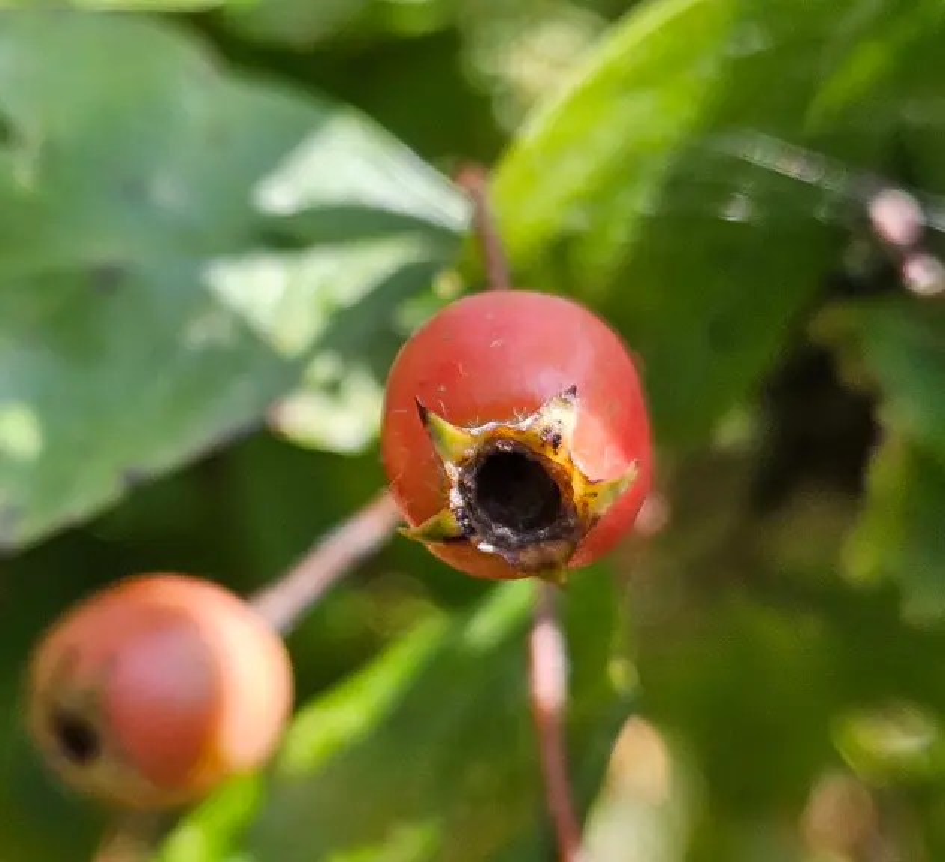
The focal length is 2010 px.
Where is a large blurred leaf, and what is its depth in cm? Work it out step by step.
Location: (434, 746)
Endpoints: (165, 858), (609, 651)
Size in the image = sqrt((609 - 165)^2 + (858 - 651)^2) = 490 px
Real size: about 1.8 cm
Depth = focal length * real size / size in the image = 2010 * 1.8 / 490 = 7.4 cm
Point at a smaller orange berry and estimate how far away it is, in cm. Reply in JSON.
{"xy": [159, 690], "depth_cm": 6.7}
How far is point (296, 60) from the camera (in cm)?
8.6
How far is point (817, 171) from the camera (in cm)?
7.1
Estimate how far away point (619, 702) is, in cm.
7.2
